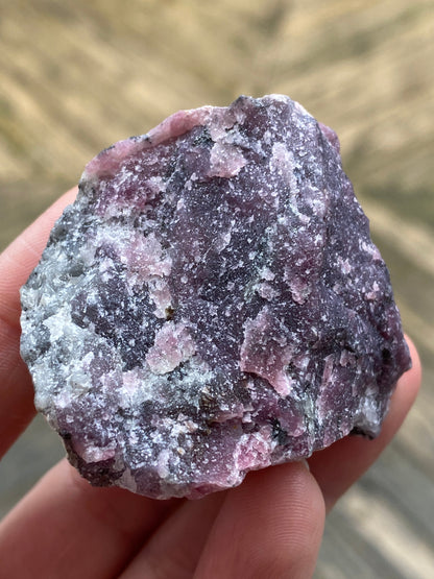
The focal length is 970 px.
How far should the jaws open to grab the rough mineral specimen at <213, 305> in cm? Return JSON. Answer: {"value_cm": 5.0}
What's the camera's distance to the rough mineral specimen at <213, 305> in cm? Return JSON. Answer: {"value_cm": 13.0}
